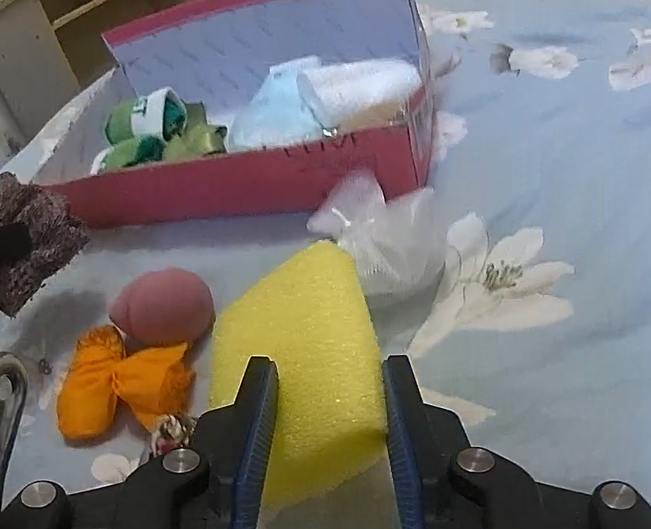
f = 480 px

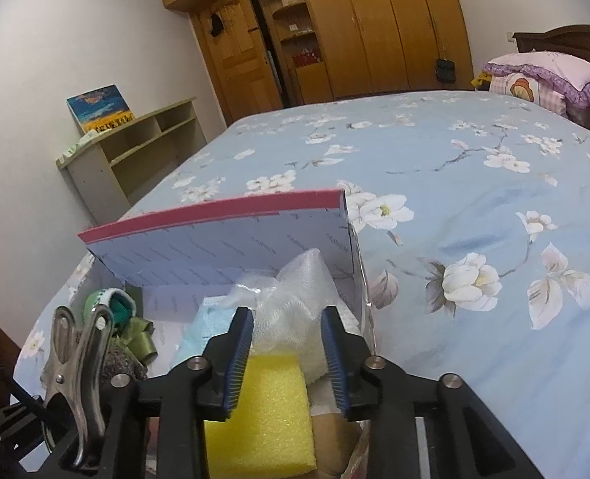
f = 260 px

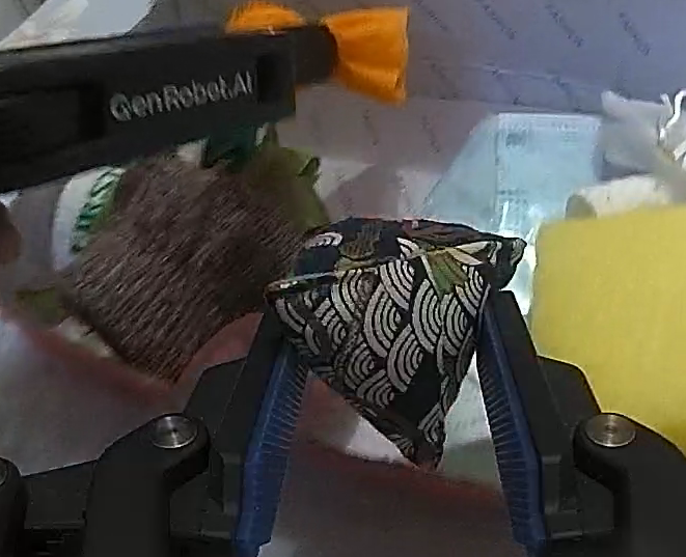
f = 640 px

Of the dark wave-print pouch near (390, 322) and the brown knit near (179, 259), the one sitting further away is the brown knit.
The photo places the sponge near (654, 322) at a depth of 5.3 in.
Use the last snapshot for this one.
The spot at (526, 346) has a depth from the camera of 3.9 in.
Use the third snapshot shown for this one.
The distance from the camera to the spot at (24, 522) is 2.9 in.
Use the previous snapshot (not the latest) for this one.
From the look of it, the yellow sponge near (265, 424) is 3.4 in from the camera.
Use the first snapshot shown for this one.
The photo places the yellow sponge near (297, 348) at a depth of 5.1 in.
